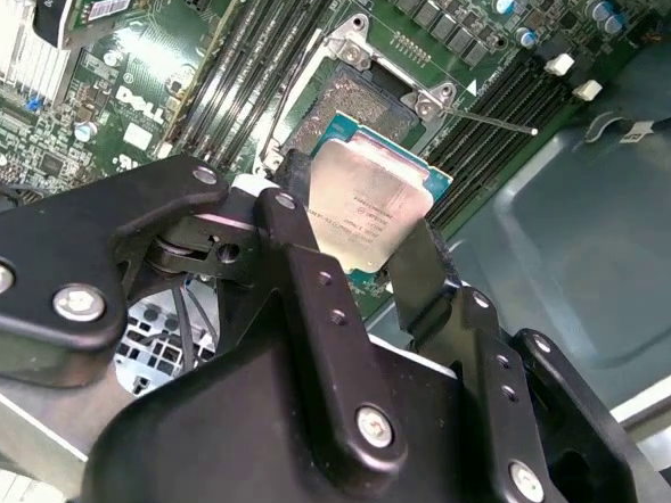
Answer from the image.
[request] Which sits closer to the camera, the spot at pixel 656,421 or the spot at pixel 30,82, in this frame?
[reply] The spot at pixel 656,421
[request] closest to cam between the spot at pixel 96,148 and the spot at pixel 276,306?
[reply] The spot at pixel 276,306
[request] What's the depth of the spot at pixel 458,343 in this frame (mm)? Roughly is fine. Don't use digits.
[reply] One hundred five millimetres
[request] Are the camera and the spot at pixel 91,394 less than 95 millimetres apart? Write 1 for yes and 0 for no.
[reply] 1
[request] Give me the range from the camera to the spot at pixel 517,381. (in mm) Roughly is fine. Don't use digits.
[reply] Ninety-one millimetres
